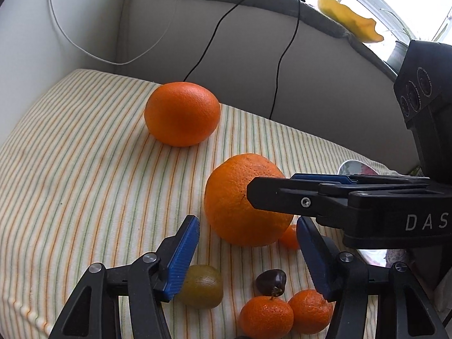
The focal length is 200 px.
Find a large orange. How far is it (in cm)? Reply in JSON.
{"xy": [242, 224], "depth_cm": 12.4}
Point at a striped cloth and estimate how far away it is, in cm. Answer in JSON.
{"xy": [86, 188], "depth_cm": 12.6}
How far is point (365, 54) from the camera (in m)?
0.349
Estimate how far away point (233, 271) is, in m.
0.141
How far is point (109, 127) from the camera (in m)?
0.169
